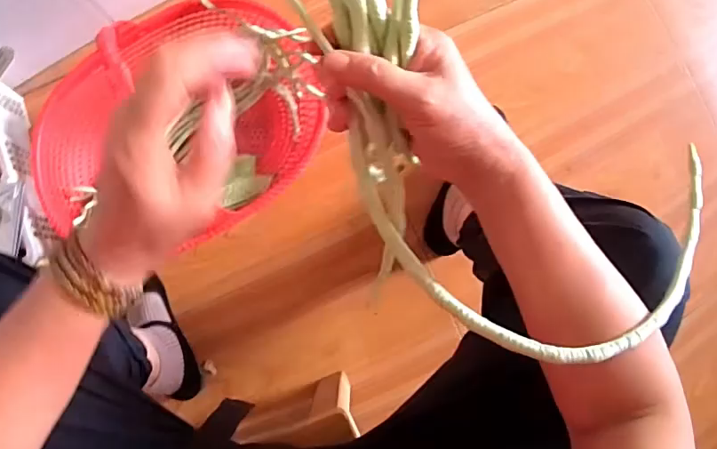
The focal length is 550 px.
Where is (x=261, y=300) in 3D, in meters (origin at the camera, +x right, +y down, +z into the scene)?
(-0.142, 0.113, 0.791)

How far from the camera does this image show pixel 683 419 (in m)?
0.28

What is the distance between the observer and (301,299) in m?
0.80

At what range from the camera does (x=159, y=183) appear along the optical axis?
0.25m

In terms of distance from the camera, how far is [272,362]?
79.3 cm

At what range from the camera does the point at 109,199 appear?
250mm

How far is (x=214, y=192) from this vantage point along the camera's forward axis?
27.3cm

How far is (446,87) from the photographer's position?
0.978 ft

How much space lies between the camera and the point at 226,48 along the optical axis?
0.26m

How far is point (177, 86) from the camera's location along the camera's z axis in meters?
0.24
